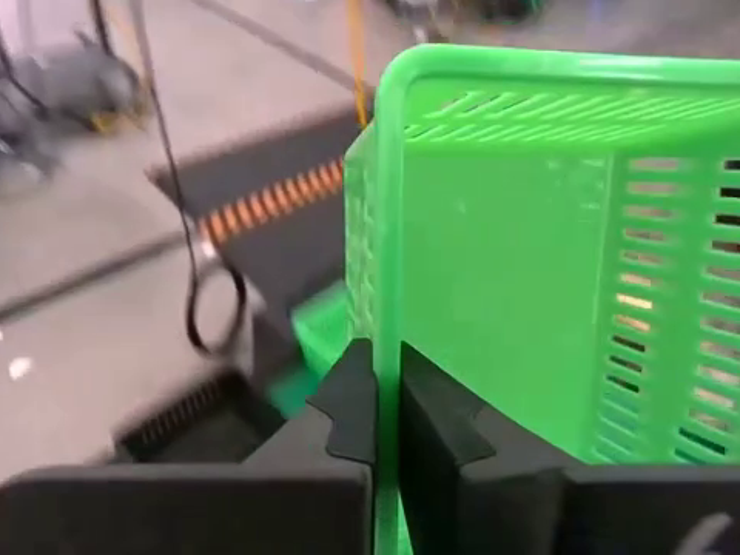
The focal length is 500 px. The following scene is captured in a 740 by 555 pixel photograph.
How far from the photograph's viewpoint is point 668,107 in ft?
0.471

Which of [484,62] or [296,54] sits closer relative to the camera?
[484,62]

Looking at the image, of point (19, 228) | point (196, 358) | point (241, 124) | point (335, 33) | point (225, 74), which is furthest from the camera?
point (335, 33)

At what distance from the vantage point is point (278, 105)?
2.742 metres

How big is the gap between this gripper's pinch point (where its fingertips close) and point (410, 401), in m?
0.029

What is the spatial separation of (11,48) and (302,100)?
158.1 cm

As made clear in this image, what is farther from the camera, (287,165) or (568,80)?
(287,165)

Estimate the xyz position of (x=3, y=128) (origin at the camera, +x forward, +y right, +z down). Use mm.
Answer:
(2197, -1710, -696)

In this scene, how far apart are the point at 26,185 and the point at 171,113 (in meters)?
0.840

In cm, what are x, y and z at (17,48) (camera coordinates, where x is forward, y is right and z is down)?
(255.7, -191.0, -124.3)

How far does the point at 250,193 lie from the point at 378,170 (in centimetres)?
212.3

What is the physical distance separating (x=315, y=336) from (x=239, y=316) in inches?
46.14

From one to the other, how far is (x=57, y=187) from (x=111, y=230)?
1.323 feet

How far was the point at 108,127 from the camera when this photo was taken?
94.07 inches

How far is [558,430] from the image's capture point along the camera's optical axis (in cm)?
21.0

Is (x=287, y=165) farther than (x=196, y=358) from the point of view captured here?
Yes

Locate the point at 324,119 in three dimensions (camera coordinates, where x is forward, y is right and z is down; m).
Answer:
(2.684, -0.249, -0.851)

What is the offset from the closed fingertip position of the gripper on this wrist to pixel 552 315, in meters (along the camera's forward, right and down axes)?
(0.091, 0.069, -0.005)

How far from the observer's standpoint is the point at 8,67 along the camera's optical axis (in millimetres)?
2413

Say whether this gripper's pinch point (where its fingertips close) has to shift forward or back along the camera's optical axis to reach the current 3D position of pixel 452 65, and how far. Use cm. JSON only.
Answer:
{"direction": "back", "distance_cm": 2.1}

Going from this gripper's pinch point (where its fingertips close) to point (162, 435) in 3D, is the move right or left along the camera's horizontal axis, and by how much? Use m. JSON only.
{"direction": "left", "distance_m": 0.170}

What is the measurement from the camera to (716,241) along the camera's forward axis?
0.562ft

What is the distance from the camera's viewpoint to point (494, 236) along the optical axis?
0.188 m

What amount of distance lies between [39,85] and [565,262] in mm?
2938

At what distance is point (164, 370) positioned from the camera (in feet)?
4.690

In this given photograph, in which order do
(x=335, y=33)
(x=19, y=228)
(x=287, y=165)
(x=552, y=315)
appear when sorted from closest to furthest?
(x=552, y=315) < (x=19, y=228) < (x=287, y=165) < (x=335, y=33)

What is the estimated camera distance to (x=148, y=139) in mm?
2351
